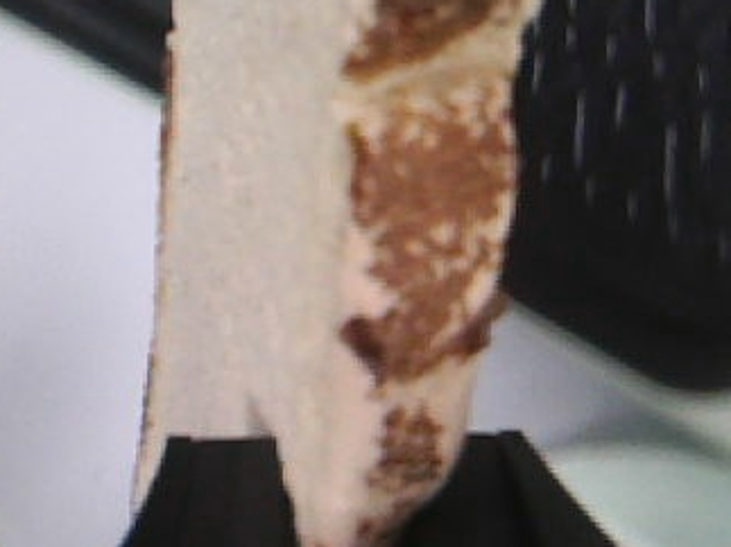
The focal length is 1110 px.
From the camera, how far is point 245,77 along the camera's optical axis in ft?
0.332

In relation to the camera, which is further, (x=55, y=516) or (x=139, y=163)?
(x=139, y=163)

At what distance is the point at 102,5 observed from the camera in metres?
0.273

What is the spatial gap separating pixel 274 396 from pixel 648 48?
0.189 m

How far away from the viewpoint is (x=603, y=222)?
0.834 feet

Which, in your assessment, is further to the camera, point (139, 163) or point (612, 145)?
point (139, 163)

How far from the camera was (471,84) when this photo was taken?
0.080 meters

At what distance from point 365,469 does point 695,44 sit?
0.642ft

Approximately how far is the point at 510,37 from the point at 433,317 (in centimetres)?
2.1

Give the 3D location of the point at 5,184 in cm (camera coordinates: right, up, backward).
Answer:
(-17.0, 4.2, -52.2)

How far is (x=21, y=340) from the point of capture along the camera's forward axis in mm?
476

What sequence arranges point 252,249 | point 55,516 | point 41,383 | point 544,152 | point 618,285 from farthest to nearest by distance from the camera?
point 41,383, point 55,516, point 544,152, point 618,285, point 252,249

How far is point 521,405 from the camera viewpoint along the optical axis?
0.319m

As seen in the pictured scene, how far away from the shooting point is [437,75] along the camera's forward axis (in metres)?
0.079

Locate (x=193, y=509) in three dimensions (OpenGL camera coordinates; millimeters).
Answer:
(-14, -20, -94)

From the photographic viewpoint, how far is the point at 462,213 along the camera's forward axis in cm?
8.2

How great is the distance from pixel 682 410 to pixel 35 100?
15.34 inches

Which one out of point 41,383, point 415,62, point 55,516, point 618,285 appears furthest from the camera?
point 41,383

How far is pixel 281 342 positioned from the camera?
0.323 feet

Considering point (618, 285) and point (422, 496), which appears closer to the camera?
point (422, 496)

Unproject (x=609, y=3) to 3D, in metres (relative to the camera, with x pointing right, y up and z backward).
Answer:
(0.060, 0.066, -0.274)
